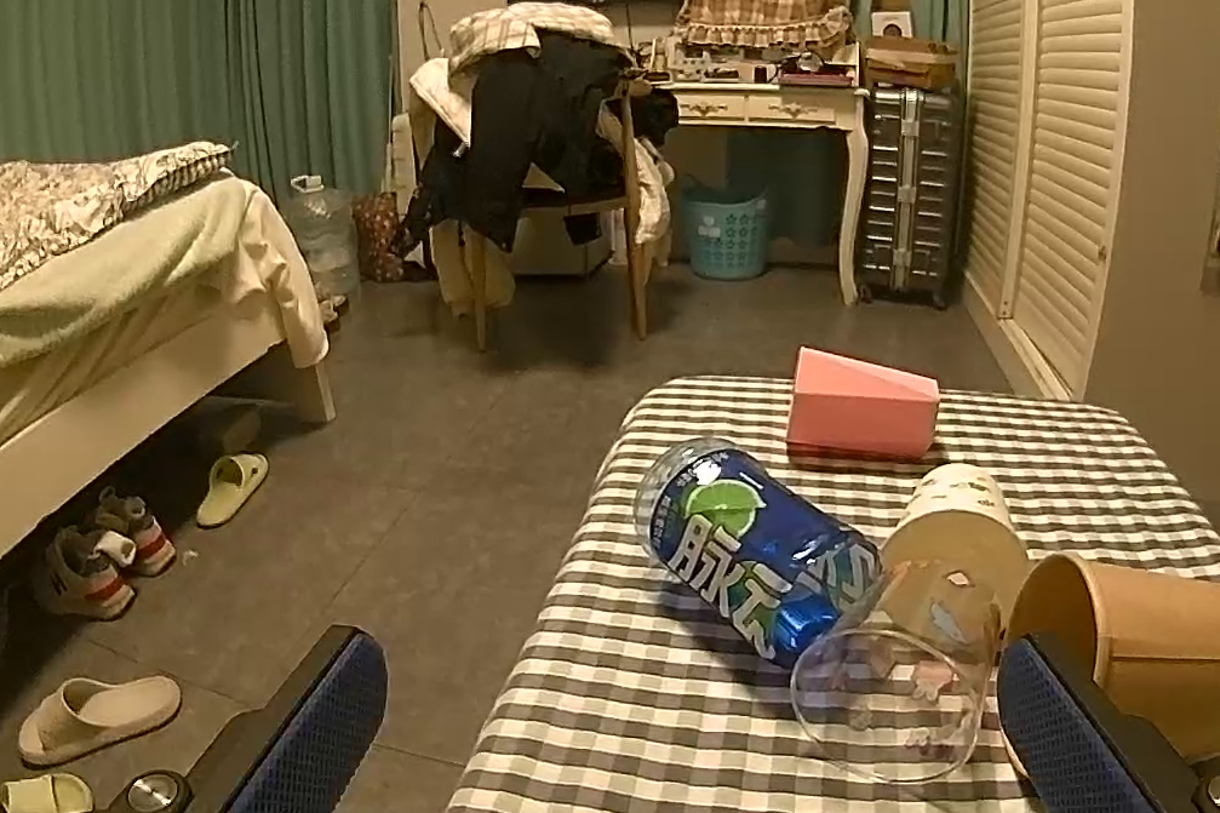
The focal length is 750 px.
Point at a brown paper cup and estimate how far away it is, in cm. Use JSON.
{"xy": [1173, 651], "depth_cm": 20.8}
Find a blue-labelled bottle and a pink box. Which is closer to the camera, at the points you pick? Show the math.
Blue-labelled bottle: pixel (782, 568), depth ≈ 28.3 cm
Pink box: pixel (849, 405), depth ≈ 45.3 cm
Compare the depths: 28.3 < 45.3
Closer to the camera: blue-labelled bottle
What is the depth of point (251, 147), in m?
2.920
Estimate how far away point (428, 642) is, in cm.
99.0
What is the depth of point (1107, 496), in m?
0.422
